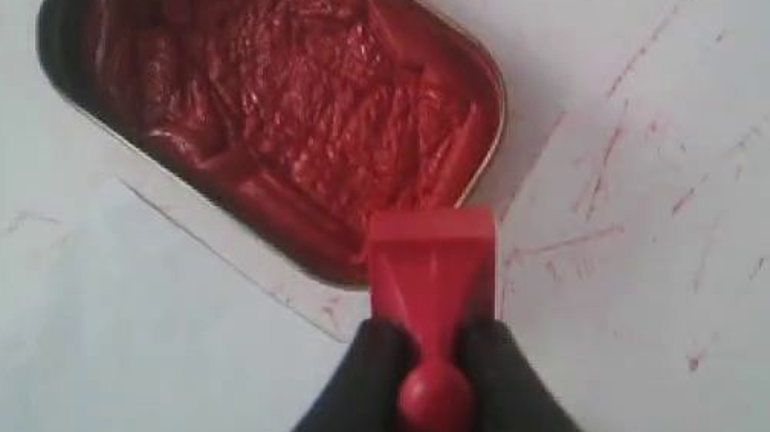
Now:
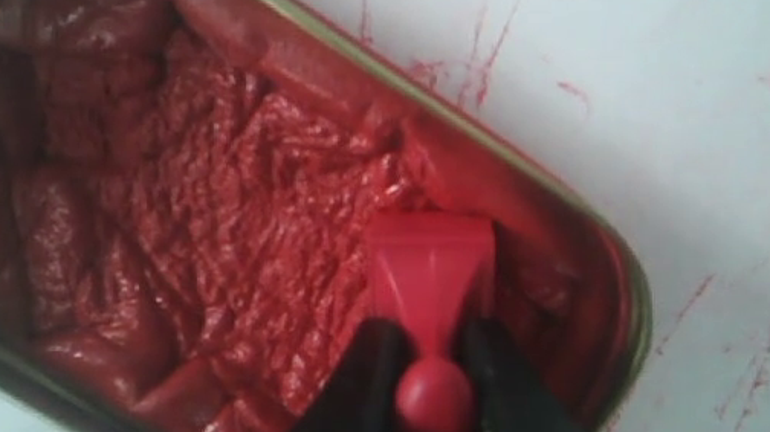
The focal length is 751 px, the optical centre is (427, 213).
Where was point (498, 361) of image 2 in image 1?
on the gripper
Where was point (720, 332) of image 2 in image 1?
[571, 149]
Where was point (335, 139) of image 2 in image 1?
[329, 10]
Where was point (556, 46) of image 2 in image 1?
out of view
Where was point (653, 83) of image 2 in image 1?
out of view
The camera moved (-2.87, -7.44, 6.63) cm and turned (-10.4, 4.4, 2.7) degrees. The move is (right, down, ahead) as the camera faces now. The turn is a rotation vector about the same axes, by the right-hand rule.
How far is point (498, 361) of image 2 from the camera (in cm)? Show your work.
In image 1: it moves with the camera, so can't triangulate
Depth ~ 10.4 cm
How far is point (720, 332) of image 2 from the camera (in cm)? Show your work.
In image 1: (571, 149)
Lens distortion: small
With the camera's turn undone = (571, 149) rotated by (10.4, -4.4, -2.7) degrees = (509, 4)
Parallax in y = 4 - 332 = -328 px
Pixels from centre = 4 - 213 = -209 px
Depth = (focal length * move down - pixels from centre * move ahead) / parallax = (751 * (-7.44) - (-209) * 6.63) / (-328) = (-5587.44 - (-1385.67)) / (-328) = -4201.77 / (-328) = 12.8 cm
